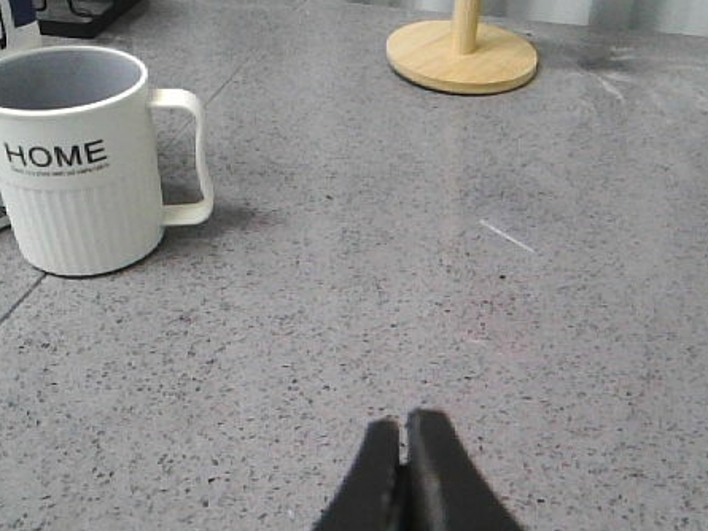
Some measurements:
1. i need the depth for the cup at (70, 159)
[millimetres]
Depth: 378 millimetres.
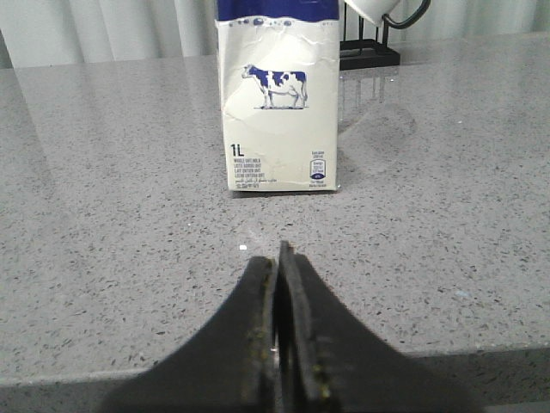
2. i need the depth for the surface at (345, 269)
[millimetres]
Depth: 220 millimetres.
